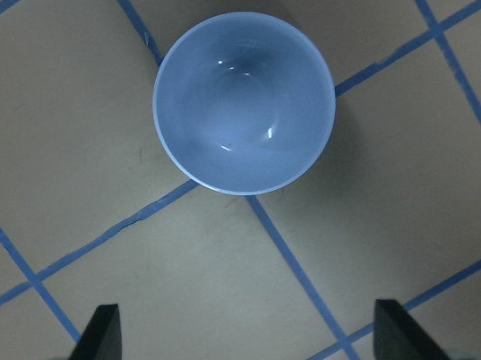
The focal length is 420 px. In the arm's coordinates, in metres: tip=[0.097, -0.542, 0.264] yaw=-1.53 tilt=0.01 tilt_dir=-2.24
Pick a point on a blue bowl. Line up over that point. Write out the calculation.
Blue bowl: at (244, 93)
Going straight down, the gripper lands at: (224, 189)
Offset right in the image ~ 0.020 m
Offset up in the image ~ 0.094 m
Image right, in the arm's axes = (cos(yaw), sin(yaw)) = (cos(-1.53), sin(-1.53)) = (0.041, -0.999)
Image up, in the arm's axes = (-sin(yaw), cos(yaw)) = (0.999, 0.041)
Move = offset right * image right + offset up * image up = 0.020 * (0.041, -0.999) + 0.094 * (0.999, 0.041) = (0.095, -0.016) m
Goal = tip + move = (0.097, -0.542) + (0.095, -0.016) = (0.192, -0.558) m
Length of the move = sqrt(0.095**2 + (-0.016)**2) = 0.096 m
Lined up to begin with (within 0.02 m)? 0.096 >= 0.02, so no
